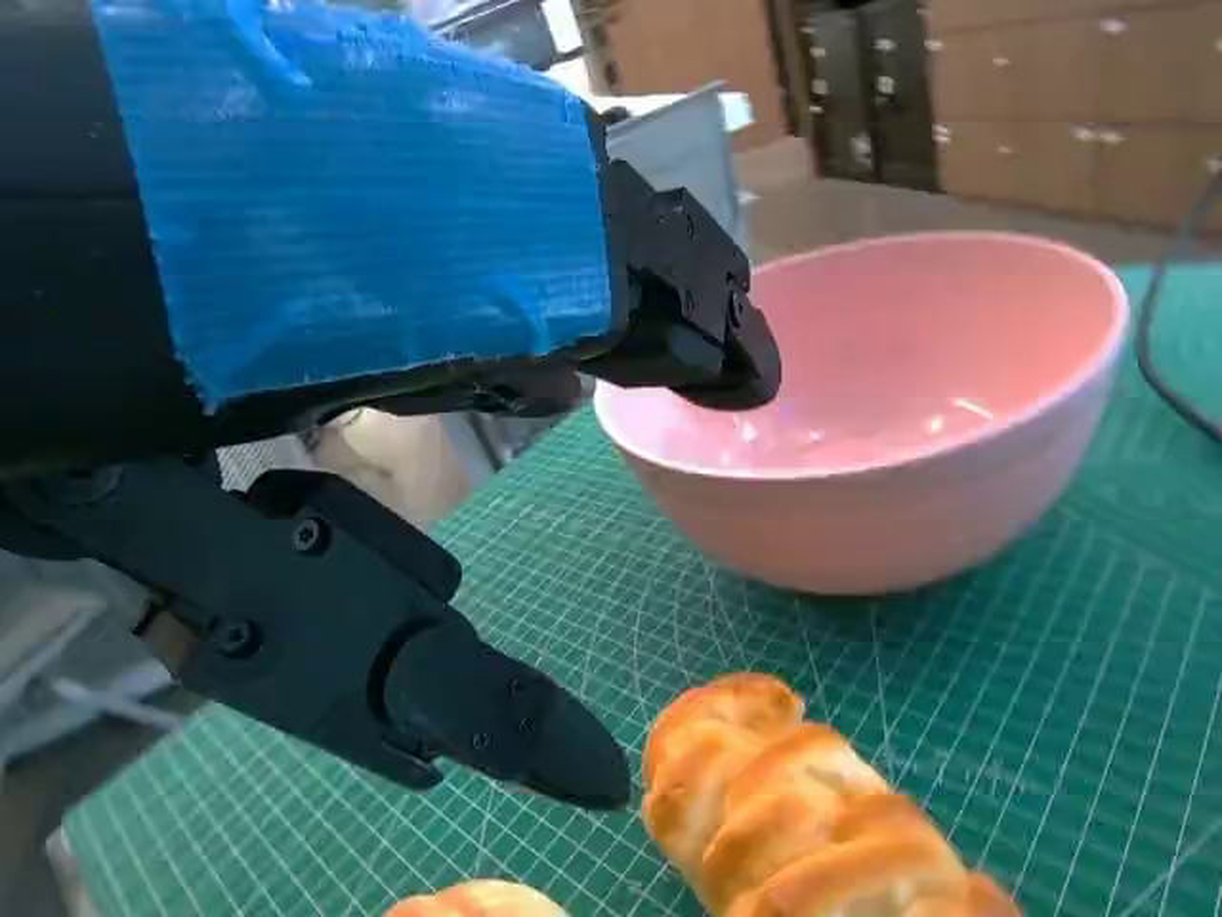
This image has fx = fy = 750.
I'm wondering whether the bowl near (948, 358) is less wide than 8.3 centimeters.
No.
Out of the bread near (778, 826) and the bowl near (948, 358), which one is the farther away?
The bowl.
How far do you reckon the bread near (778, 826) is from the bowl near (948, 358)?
23.9 centimeters.
